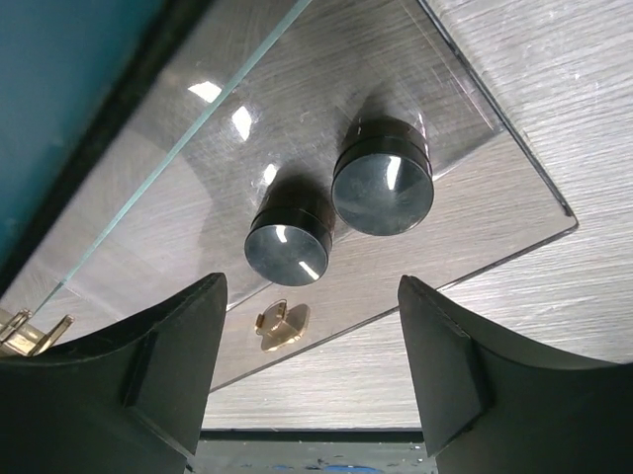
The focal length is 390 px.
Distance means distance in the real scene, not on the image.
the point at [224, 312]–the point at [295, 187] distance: 0.096 m
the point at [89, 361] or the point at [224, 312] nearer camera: the point at [89, 361]
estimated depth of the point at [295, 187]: 0.221 m
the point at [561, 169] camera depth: 0.188 m
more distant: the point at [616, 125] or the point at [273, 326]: the point at [273, 326]
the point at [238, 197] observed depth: 0.233 m
